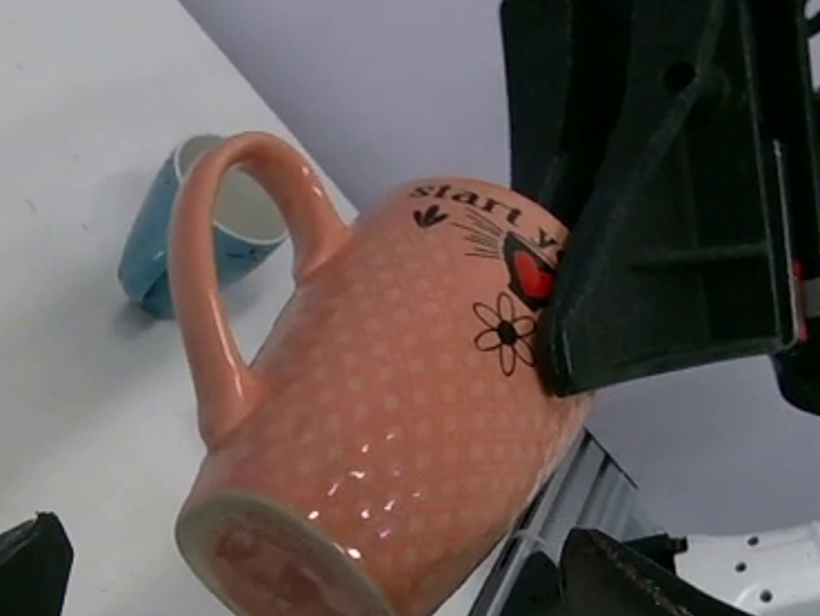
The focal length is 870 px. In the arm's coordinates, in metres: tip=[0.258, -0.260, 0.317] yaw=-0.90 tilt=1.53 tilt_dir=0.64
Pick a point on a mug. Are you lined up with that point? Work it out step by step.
Mug: pixel (383, 436)
Spot straight below the gripper: (311, 542)
Offset right in the image ≈ 0.003 m
Offset up in the image ≈ 0.013 m
Image right, in the arm's axes = (cos(yaw), sin(yaw)) = (cos(-0.90), sin(-0.90)) = (0.622, -0.783)
Image up, in the arm's axes = (-sin(yaw), cos(yaw)) = (0.783, 0.622)
Move = offset right × image right + offset up × image up = 0.003 × (0.622, -0.783) + 0.013 × (0.783, 0.622) = (0.012, 0.006) m
Goal = tip + move = (0.258, -0.260) + (0.012, 0.006) = (0.270, -0.254) m
Length of the move = √(0.012² + 0.006²) = 0.013 m
Lined up (within 0.02 m)? 0.013 < 0.02, so yes
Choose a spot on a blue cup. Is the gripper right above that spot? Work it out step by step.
Blue cup: pixel (150, 245)
Spot straight below the gripper: (311, 542)
Offset right in the image ≈ 0.037 m (measured in the arm's xy plane; from this camera angle, the point appears left of the landing spot)
Offset up in the image ≈ 0.317 m
Image right, in the arm's axes = (cos(yaw), sin(yaw)) = (cos(-0.90), sin(-0.90)) = (0.622, -0.783)
Image up, in the arm's axes = (-sin(yaw), cos(yaw)) = (0.783, 0.622)
Move = offset right × image right + offset up × image up = 0.037 × (0.622, -0.783) + 0.317 × (0.783, 0.622) = (0.271, 0.168) m
Goal = tip + move = (0.258, -0.260) + (0.271, 0.168) = (0.529, -0.092) m
Length of the move = √(0.271² + 0.168²) = 0.319 m
Lined up (within 0.02 m)? 0.319 ≥ 0.02, so no
